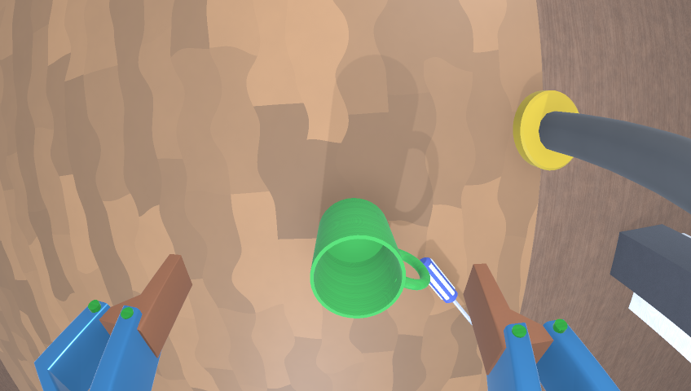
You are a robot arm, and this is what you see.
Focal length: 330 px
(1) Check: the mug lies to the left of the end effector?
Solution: No.
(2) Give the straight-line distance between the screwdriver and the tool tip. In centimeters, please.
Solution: About 27.9 cm.
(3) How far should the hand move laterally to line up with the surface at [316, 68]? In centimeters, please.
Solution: 2.8 cm to the left.
